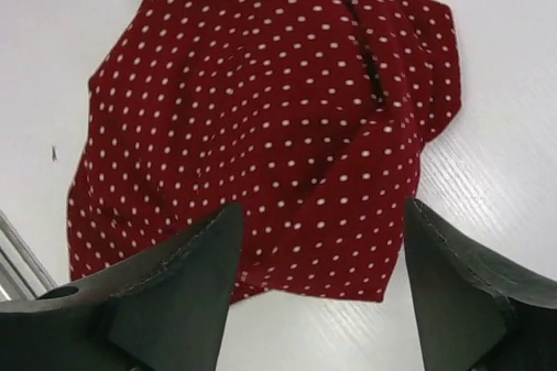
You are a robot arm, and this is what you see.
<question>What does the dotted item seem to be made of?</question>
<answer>It seems to be made of thin woven fabric.</answer>
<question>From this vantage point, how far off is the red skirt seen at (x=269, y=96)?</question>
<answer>27.3 centimetres</answer>
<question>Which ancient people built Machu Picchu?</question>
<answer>The Inca built Machu Picchu.</answer>
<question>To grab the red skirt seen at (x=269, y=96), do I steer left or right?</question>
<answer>left</answer>
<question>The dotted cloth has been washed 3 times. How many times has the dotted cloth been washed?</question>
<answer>3 times</answer>
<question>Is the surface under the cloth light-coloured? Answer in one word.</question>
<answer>Yes</answer>
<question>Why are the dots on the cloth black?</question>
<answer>The dots on the cloth are white, not black.</answer>
